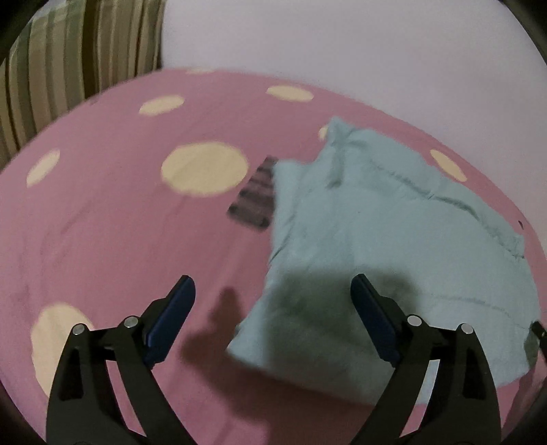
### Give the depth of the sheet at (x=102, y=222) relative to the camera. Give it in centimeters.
Roughly 16.5 centimeters from the viewpoint.

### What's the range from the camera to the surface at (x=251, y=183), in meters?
Its depth is about 0.223 meters.

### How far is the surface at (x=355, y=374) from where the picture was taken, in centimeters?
Estimated at 9.8 centimeters.

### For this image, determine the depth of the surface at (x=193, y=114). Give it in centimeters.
About 32.0 centimeters.

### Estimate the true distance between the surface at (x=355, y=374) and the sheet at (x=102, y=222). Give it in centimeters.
The distance is about 25.4 centimeters.

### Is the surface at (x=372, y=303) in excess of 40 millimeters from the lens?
yes

